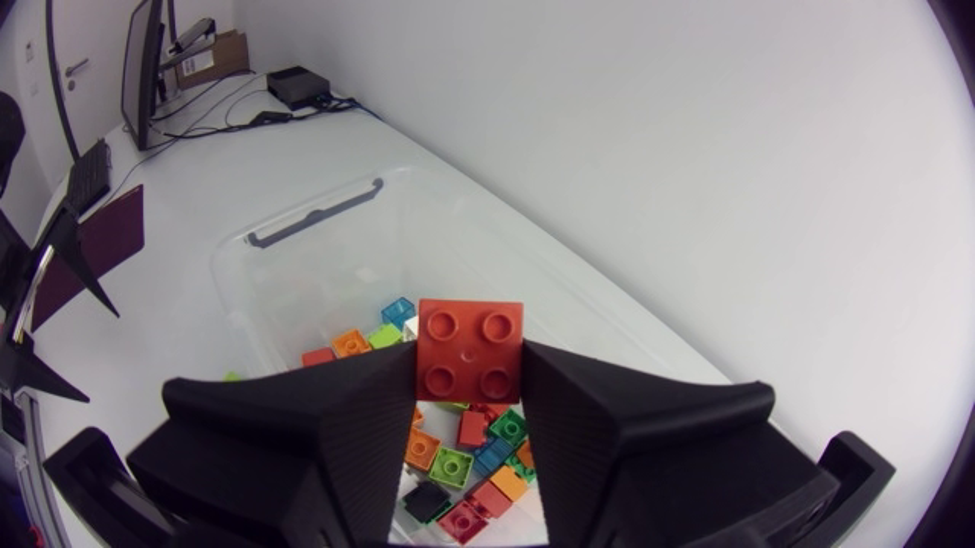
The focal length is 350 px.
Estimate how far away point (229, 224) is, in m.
0.444
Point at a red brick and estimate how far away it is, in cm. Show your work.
Position in the image: (468, 349)
Endpoints: (467, 402), (471, 301)
Apparent size = √((471 - 467)² + (402 - 301)²) = 101 px
Real size ≈ 2.9 cm
Distance = focal length × real size / apparent size = 350 × 2.9 / 101 = 10.0 cm
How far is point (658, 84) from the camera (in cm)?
31.3
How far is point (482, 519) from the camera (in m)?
0.226
